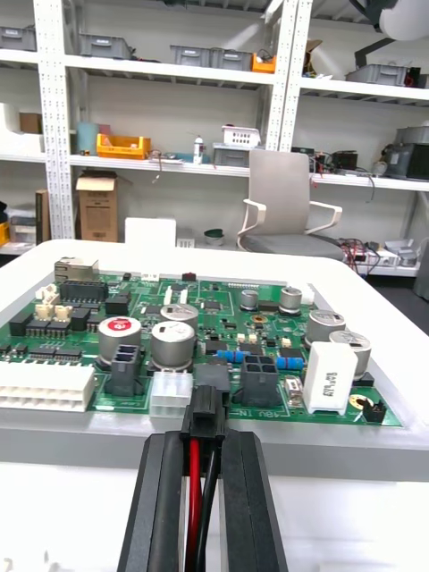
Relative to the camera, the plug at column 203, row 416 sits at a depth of 4.3 inches.
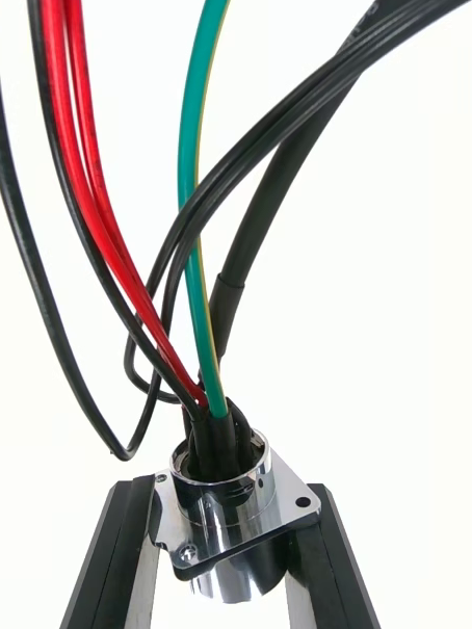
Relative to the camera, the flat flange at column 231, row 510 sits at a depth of 3.8 inches.
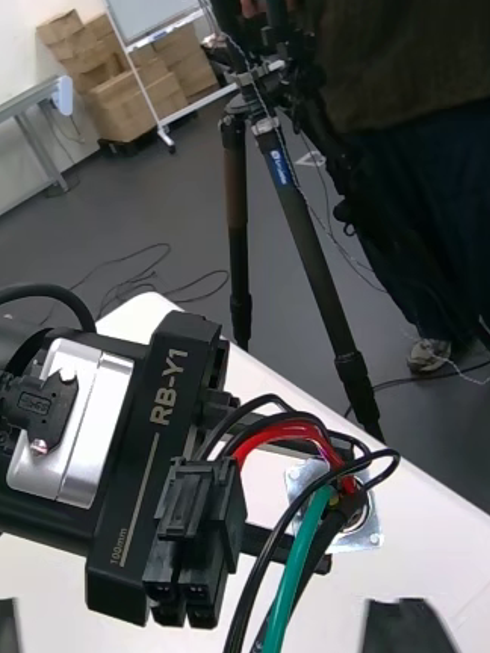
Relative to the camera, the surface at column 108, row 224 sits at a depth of 155.3 inches.
